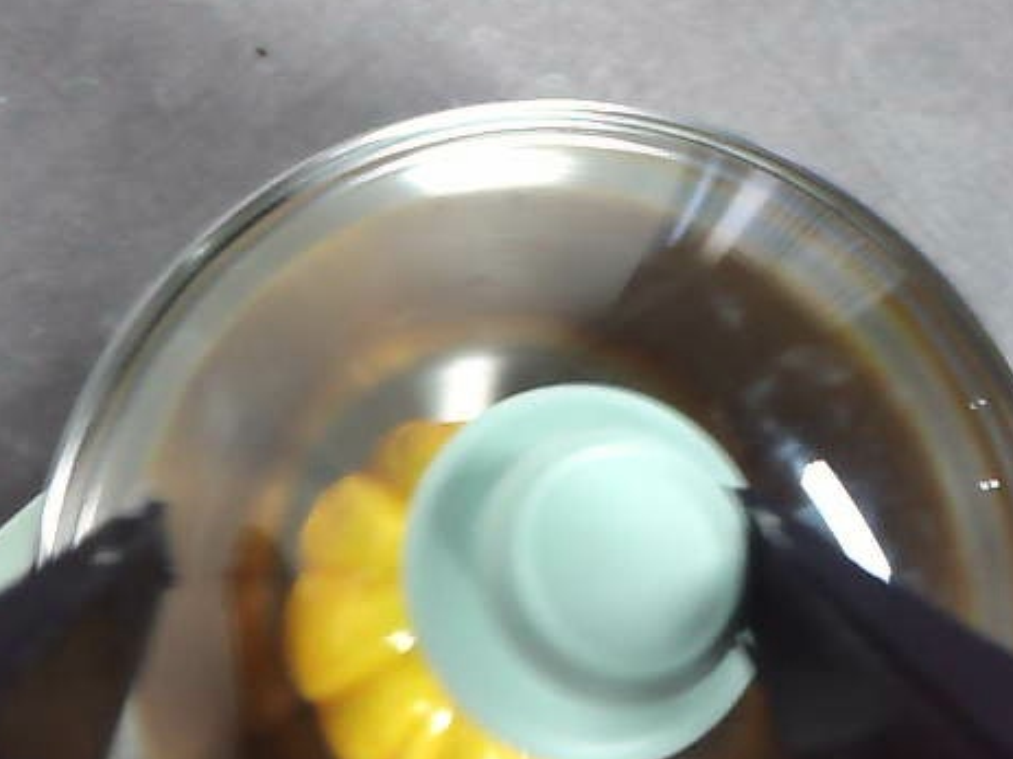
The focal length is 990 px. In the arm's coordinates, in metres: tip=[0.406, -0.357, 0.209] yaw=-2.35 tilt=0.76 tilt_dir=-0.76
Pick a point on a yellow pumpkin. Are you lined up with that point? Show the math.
Yellow pumpkin: pixel (355, 639)
Spot straight below the gripper: (456, 531)
Gap right in the picture: about -0.019 m
Gap up in the picture: about -0.009 m
Picture right, in the arm's axes = (cos(yaw), sin(yaw)) = (cos(-2.35), sin(-2.35)) = (-0.703, -0.711)
Picture up, in the arm's axes = (-sin(yaw), cos(yaw)) = (0.711, -0.703)
Move = gap right * picture right + gap up * picture up = -0.019 * (-0.703, -0.711) + (-0.009) * (0.711, -0.703) = (0.007, 0.020) m
New position = tip + move = (0.406, -0.357) + (0.007, 0.020) = (0.413, -0.337) m
Distance to move = sqrt(0.007^2 + 0.020^2) = 0.021 m
Lined up (within 0.02 m)? 0.021 >= 0.02, so no
